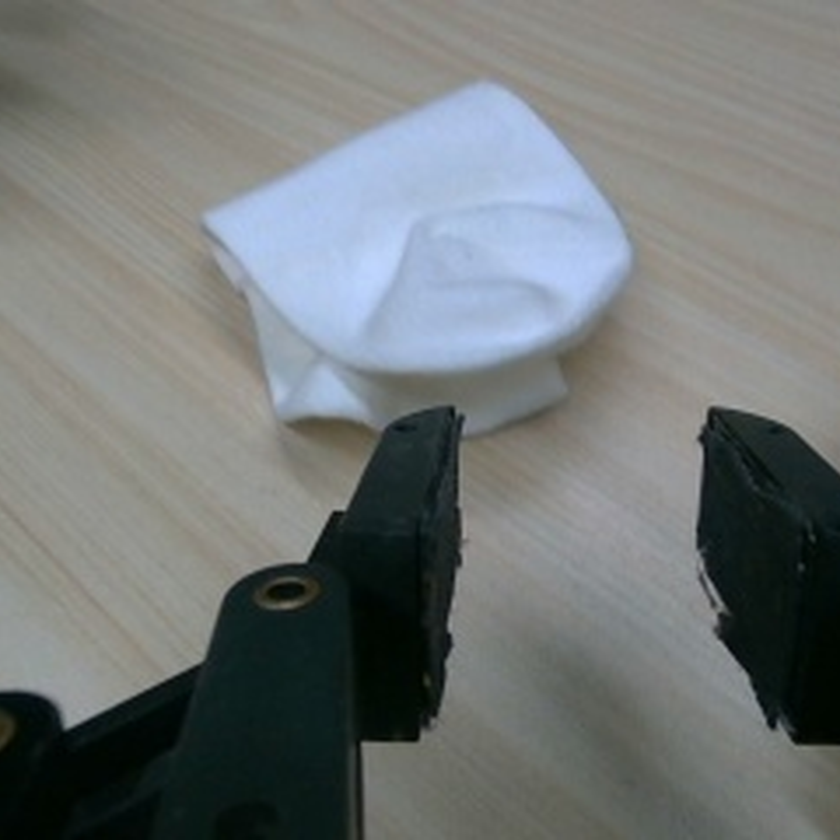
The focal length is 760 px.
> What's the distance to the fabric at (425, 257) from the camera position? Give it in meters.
0.154 m.
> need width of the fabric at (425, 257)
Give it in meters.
0.083 m.
